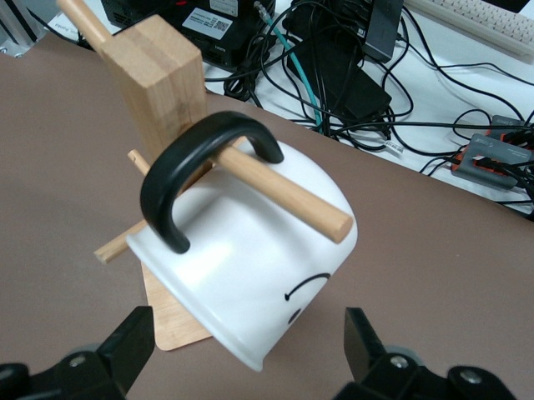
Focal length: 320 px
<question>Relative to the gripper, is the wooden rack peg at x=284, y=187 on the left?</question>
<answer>no</answer>
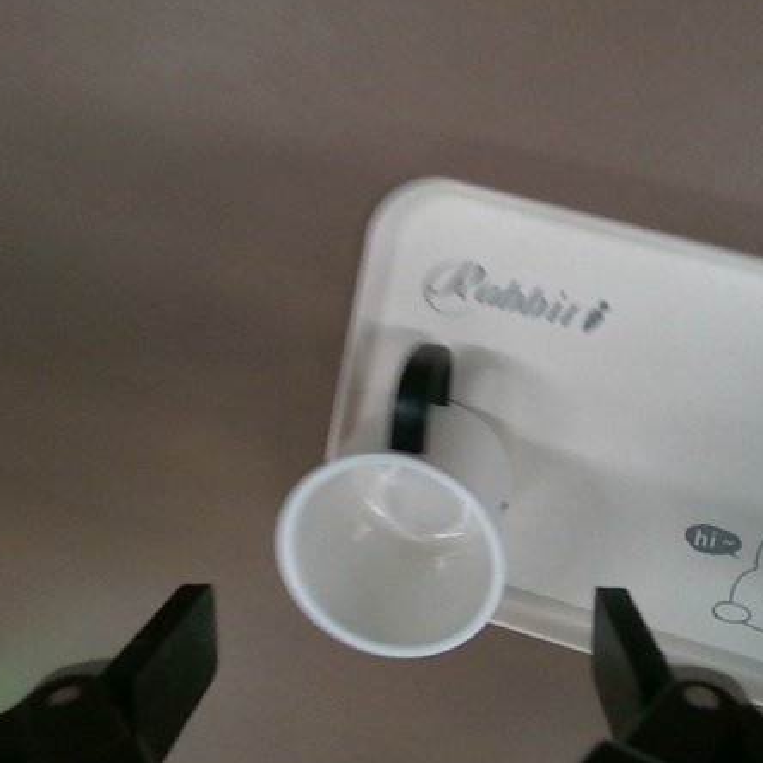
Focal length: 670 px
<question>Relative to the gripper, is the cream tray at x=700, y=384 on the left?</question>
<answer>no</answer>
